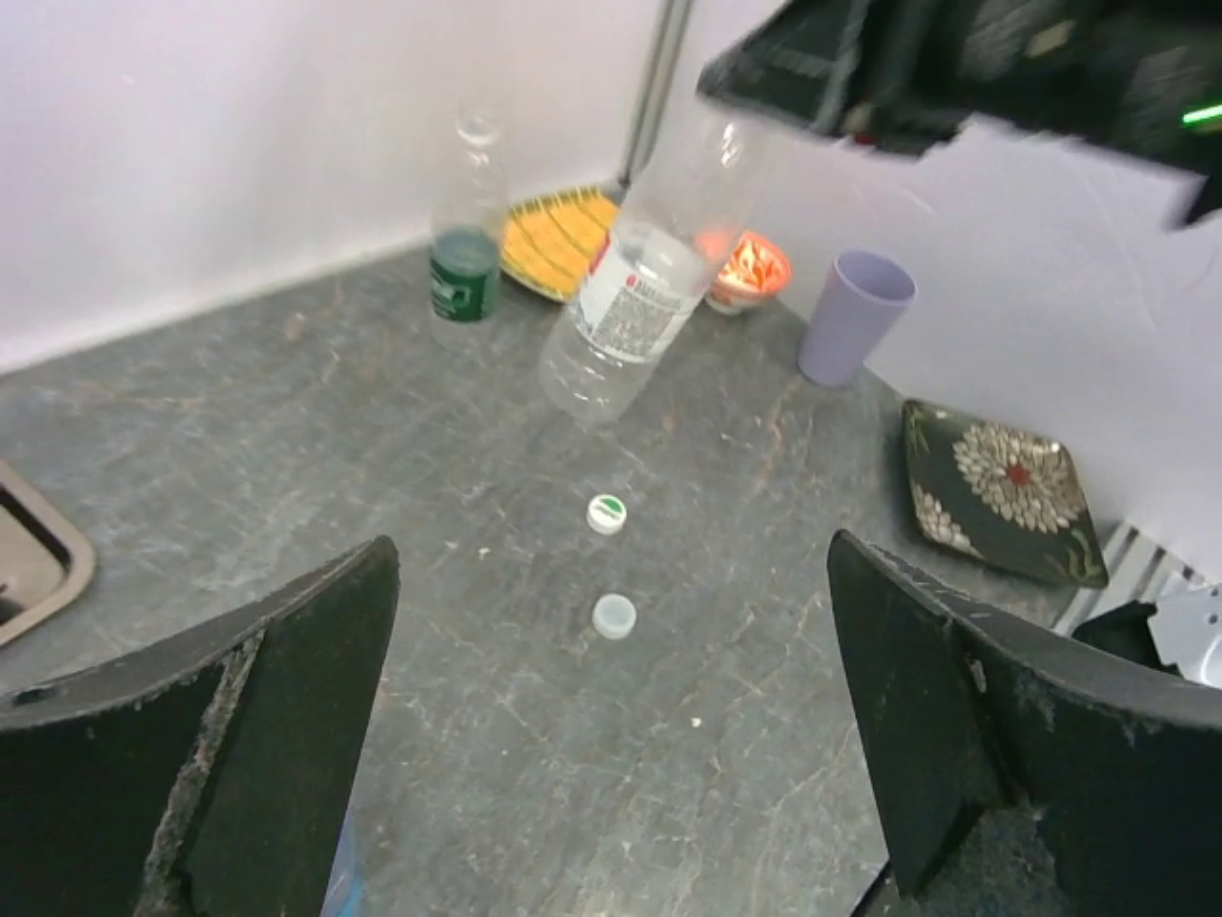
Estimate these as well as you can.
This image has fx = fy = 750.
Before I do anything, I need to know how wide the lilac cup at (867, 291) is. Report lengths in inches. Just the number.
2.8

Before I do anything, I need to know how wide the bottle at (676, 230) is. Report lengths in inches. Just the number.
2.3

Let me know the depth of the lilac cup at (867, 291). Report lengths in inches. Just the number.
30.3

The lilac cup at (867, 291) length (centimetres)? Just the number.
14.2

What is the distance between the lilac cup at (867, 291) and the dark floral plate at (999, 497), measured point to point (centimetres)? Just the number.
24.7

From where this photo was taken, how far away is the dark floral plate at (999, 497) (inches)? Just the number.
29.2

